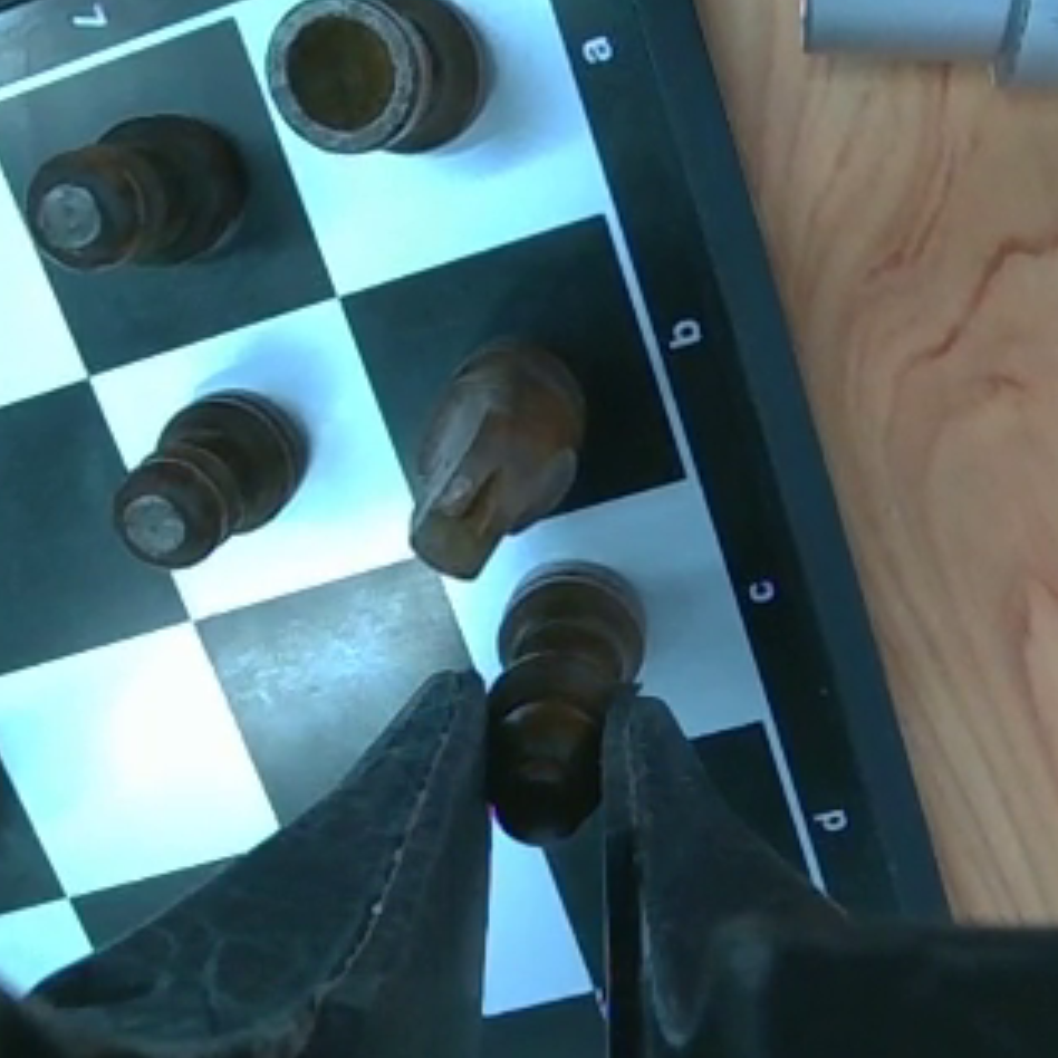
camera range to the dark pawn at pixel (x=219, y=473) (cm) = 15
